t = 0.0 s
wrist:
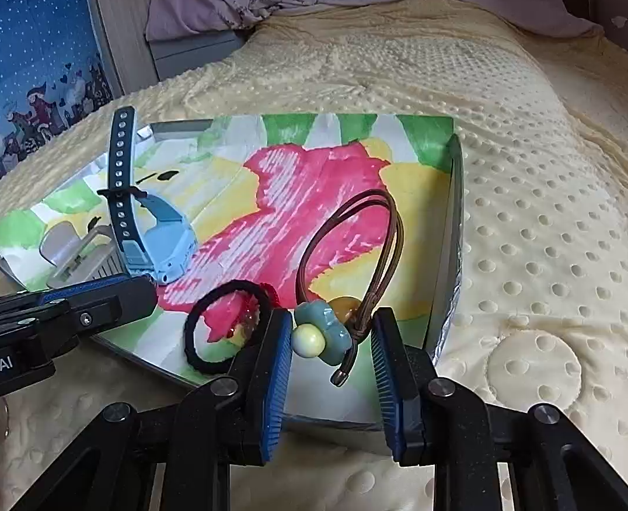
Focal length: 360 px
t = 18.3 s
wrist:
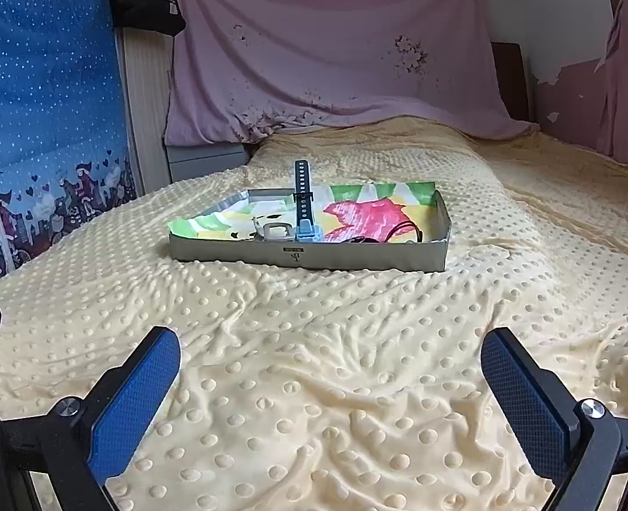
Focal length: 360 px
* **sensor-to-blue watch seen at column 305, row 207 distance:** 16.7 inches.
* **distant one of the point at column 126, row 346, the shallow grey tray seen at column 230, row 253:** The shallow grey tray seen at column 230, row 253.
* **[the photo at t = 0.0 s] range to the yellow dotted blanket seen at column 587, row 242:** 7.3 inches.
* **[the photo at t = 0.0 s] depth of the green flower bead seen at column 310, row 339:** 4.2 inches.
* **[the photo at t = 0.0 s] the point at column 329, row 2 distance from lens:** 38.9 inches.
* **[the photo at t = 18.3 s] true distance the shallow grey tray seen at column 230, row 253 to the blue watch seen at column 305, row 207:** 4.1 inches.
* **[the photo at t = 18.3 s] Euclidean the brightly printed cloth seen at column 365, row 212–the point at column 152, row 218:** 14.5 inches.
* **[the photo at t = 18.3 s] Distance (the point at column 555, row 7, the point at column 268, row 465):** 72.6 inches.
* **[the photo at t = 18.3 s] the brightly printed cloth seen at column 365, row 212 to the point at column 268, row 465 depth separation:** 14.8 inches.
